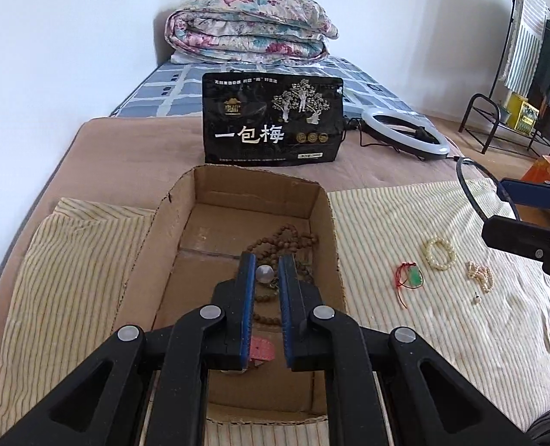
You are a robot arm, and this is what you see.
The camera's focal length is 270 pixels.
How far away does pixel (440, 61) sit from the point where this was shot? 1.4 m
the depth at pixel (53, 175)? 0.4 m
What's the distance to pixel (452, 47) from the camera position? 1.3 m
Please compute the straight-line distance between pixel (286, 58) and pixel (440, 61). 1.4 m
From the camera, how far is pixel (415, 151)? 0.5 m
camera distance: pixel (286, 58) less than pixel (435, 111)? yep
